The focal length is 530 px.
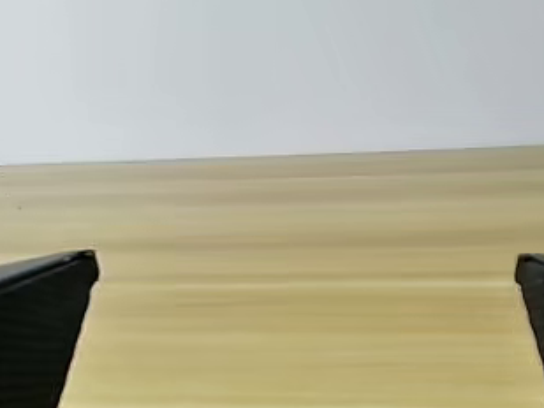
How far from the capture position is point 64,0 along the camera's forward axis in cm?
58.9

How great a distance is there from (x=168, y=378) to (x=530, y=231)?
26.5cm

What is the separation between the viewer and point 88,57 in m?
0.608

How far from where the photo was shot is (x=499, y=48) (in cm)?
53.7

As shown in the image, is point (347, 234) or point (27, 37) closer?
point (347, 234)

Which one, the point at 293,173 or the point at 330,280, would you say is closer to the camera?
the point at 330,280

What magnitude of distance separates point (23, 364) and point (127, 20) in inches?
22.32

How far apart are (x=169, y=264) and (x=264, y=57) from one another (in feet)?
1.011

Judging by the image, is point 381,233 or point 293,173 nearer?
point 381,233

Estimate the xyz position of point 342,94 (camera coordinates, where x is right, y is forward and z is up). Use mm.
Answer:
(77, 577, 121)

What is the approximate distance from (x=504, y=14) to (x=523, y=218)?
0.252 m

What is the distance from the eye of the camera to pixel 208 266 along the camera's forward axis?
13.46 inches

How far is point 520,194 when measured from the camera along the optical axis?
430 mm

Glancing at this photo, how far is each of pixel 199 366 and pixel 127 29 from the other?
461mm

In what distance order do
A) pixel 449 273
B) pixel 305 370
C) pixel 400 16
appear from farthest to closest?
1. pixel 400 16
2. pixel 449 273
3. pixel 305 370

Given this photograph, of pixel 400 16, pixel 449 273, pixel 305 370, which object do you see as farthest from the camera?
pixel 400 16

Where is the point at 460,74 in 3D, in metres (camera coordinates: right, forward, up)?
(0.199, 0.552, 0.137)

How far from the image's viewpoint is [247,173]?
1.823ft

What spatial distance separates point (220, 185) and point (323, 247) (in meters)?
0.187

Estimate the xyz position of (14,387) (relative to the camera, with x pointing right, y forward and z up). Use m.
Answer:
(-0.035, 0.076, -0.025)

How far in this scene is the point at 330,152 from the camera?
0.603m

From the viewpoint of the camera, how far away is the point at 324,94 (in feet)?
1.902

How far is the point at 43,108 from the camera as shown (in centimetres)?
63.9
